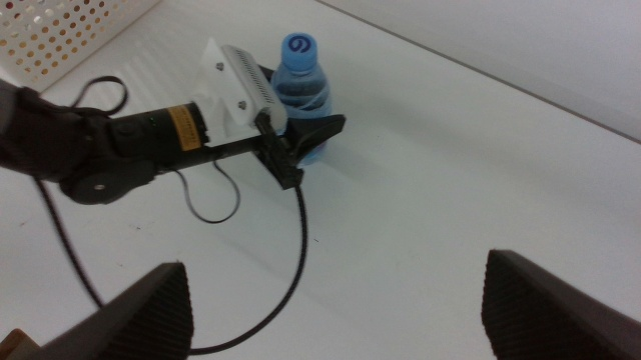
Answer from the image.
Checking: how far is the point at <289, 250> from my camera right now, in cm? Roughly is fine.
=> About 47 cm.
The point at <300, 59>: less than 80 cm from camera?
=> Yes.
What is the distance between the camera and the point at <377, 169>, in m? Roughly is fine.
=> About 0.52 m.
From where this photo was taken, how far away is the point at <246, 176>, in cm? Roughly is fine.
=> About 51 cm.
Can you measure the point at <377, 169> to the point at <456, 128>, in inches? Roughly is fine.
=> About 4 in.
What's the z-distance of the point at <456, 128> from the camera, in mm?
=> About 544 mm.
